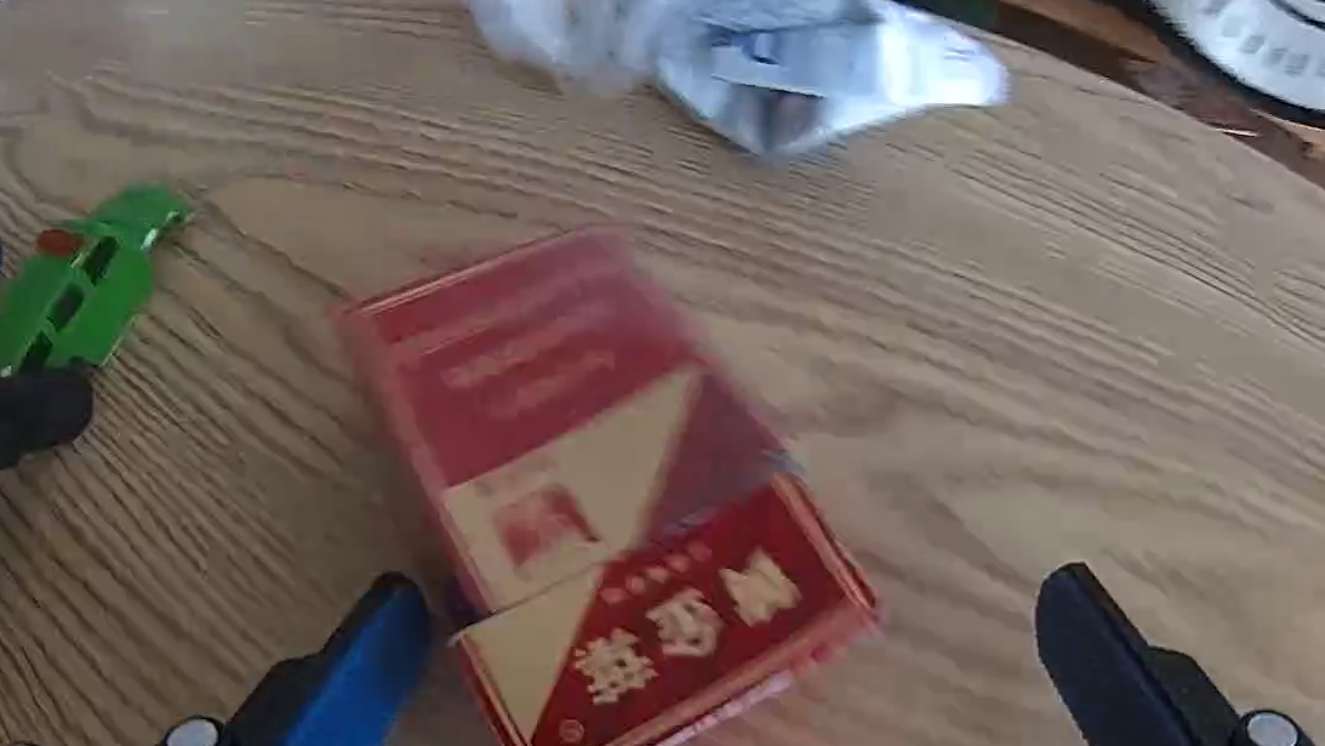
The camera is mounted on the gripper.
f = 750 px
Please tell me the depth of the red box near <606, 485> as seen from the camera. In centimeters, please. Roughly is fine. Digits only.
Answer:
11
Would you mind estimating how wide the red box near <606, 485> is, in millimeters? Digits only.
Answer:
50
